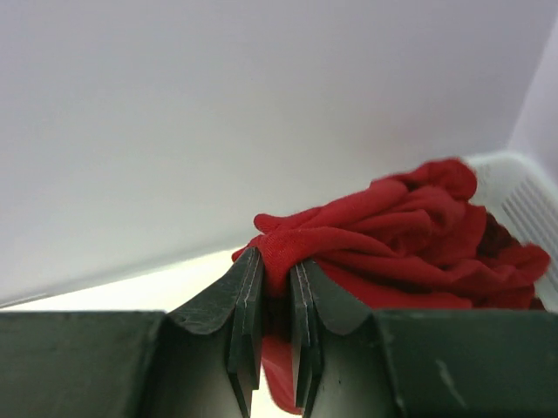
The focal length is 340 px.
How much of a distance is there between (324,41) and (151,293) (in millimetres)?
559

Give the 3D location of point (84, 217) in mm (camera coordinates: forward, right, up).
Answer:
(573, -325, -16)

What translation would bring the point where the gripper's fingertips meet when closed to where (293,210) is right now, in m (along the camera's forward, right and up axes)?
(0.483, 0.033, 0.014)

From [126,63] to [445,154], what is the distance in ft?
1.598

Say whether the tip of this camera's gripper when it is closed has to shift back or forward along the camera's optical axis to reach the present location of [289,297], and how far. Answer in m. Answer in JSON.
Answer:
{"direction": "back", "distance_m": 0.028}

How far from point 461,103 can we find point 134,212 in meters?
0.534

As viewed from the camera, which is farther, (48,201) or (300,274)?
(48,201)

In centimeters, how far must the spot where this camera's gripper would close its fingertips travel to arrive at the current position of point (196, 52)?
29.7

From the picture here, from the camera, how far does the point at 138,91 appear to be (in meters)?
0.394

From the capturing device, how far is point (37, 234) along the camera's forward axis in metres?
0.597

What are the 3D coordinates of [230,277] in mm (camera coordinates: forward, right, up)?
(103, -14, -21)

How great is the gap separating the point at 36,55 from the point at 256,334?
39.5cm

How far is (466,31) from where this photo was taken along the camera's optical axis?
38.9cm

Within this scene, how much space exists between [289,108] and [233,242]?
0.338 metres

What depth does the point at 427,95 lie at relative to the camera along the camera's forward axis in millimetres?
458

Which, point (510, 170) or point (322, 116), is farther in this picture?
point (510, 170)

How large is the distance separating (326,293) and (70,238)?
0.657 metres

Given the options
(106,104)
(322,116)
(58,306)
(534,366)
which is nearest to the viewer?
(534,366)

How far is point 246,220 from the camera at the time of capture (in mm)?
639

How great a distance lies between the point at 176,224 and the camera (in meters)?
0.622

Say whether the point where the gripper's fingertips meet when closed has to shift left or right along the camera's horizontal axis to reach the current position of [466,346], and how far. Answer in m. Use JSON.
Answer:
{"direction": "right", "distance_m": 0.020}

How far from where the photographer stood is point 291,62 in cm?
39.0

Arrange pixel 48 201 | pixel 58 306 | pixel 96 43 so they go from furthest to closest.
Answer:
pixel 58 306, pixel 48 201, pixel 96 43

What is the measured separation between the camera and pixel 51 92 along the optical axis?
38.1cm

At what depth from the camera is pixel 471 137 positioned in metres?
0.536

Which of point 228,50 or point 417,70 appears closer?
point 228,50

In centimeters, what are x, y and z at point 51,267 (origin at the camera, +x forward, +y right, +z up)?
(69.3, -46.2, -12.3)
